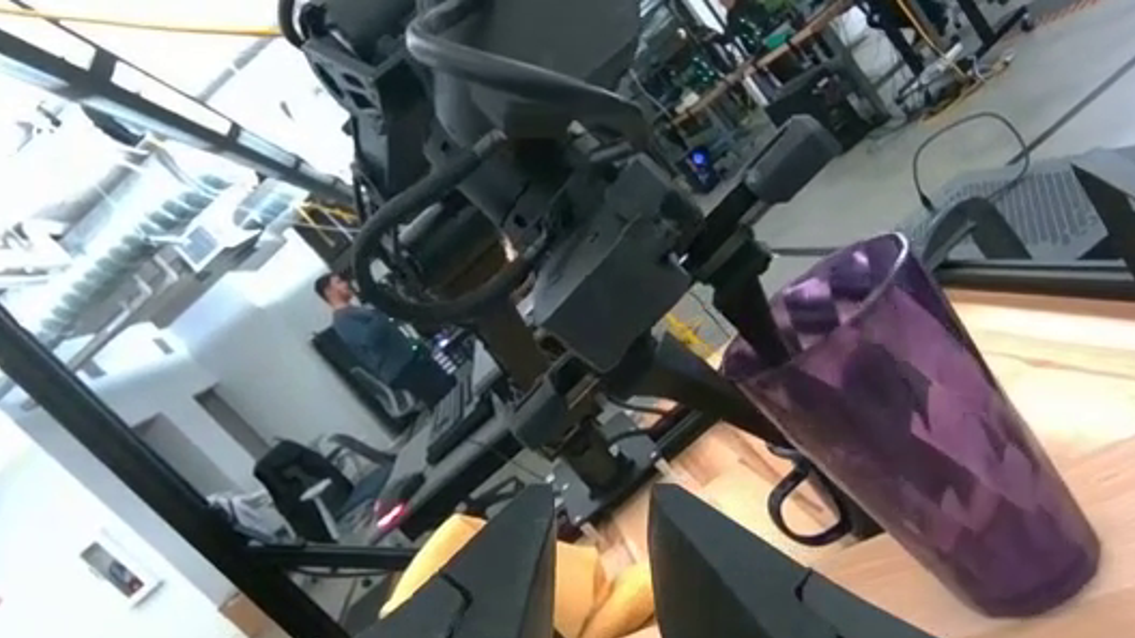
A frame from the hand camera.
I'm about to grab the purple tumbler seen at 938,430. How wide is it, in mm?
I'd say 73 mm.
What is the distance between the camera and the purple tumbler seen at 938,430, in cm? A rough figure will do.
It's roughly 27 cm from the lens.
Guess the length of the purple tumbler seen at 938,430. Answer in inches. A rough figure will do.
close to 7 in
